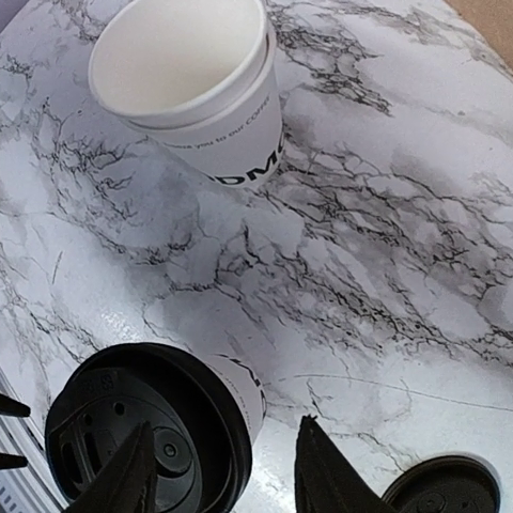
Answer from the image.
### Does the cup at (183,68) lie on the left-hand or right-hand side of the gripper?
Left

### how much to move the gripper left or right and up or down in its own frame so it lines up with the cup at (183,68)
Left 0.6 in, up 3.7 in

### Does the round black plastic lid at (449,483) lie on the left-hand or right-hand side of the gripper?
Right

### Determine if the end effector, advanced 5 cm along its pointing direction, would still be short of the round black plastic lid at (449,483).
No

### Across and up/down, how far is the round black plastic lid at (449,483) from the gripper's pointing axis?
Right 5.4 in, down 4.2 in

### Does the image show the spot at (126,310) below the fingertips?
No

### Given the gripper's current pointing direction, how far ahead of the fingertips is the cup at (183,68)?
About 3.8 in

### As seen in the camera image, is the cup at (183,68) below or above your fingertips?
Above

